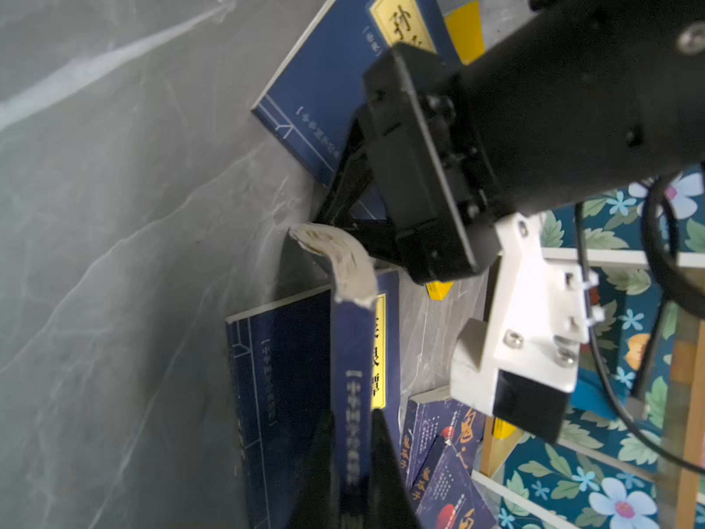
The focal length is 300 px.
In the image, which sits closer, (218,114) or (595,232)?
(218,114)

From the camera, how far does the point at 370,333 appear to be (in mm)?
63

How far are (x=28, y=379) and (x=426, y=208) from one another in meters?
0.146

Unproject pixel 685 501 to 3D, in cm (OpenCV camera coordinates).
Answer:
(32.1, 21.5, 29.7)

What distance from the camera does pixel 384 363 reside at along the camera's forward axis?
0.231m

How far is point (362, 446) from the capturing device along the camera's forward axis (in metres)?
0.068

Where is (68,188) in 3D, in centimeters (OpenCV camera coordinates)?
(-10.2, -2.5, 10.4)

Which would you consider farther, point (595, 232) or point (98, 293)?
point (595, 232)

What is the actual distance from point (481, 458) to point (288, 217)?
428 millimetres

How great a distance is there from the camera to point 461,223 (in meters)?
0.085

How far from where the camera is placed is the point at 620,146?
7.8 cm

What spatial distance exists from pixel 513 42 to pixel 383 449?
0.113 meters

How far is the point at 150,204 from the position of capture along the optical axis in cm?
12.3

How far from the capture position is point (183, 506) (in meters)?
0.149

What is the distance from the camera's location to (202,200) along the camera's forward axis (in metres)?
0.138

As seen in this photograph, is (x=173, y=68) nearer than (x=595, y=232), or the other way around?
(x=173, y=68)

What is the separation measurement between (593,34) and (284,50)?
0.143 m

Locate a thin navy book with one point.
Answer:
[353,389]
